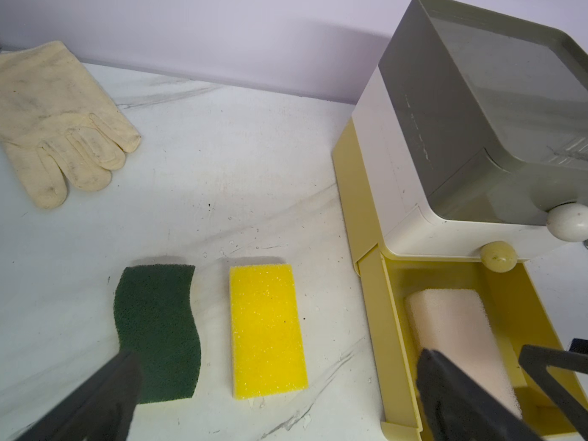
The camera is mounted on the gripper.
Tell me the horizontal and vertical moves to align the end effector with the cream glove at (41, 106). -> 30.3 centimetres to the left and 2.7 centimetres up
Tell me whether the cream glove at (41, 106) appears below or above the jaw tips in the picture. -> above
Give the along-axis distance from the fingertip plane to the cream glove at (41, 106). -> 31.2 centimetres
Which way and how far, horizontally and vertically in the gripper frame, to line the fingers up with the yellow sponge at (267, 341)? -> 1.4 centimetres to the left and 14.9 centimetres down
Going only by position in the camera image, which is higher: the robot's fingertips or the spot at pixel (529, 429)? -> the robot's fingertips
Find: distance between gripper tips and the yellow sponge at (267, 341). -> 19.8 centimetres
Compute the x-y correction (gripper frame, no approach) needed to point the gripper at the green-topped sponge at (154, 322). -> 11.6 centimetres to the left and 12.0 centimetres down
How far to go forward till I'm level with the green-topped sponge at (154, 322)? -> 12.5 centimetres
